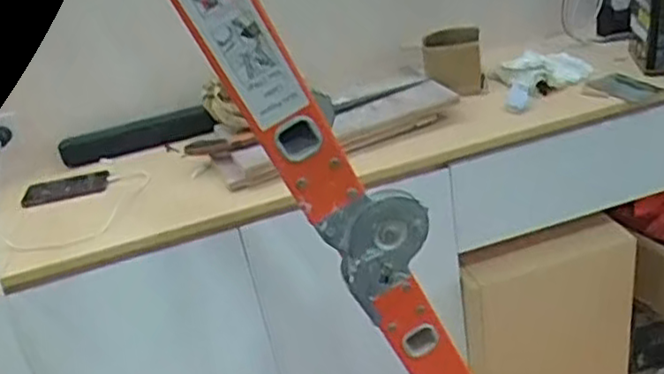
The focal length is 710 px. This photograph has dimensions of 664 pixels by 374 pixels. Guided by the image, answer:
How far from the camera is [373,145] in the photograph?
5.011 ft

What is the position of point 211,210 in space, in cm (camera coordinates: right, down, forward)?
(-22.1, 4.3, 129.4)

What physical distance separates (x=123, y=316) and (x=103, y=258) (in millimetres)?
154

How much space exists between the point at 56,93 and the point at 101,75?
0.416 feet

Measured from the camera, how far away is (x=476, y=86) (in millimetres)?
1581

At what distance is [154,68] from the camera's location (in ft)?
5.30

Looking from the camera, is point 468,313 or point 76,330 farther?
point 468,313

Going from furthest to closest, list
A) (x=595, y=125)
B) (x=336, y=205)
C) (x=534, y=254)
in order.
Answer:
(x=534, y=254)
(x=595, y=125)
(x=336, y=205)

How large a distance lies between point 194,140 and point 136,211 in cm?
19.9

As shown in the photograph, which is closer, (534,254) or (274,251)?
(274,251)

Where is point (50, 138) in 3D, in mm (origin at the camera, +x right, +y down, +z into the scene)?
(-685, -119, 1721)

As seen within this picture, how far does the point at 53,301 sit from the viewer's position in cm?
130.7

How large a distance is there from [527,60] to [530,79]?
2.91 inches

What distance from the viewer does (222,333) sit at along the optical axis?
1.43 m

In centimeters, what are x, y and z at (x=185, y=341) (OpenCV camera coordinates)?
(-29.7, 31.5, 143.6)

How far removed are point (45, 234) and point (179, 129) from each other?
0.33 metres

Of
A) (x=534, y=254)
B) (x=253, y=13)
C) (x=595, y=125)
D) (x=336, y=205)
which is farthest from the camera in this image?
(x=534, y=254)

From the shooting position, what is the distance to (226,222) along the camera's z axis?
4.203ft

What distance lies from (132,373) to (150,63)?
0.69 meters

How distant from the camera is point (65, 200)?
55.38 inches

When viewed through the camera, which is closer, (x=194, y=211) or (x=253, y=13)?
(x=253, y=13)

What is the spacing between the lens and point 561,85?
144.9 centimetres

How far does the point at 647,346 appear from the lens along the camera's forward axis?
5.817ft
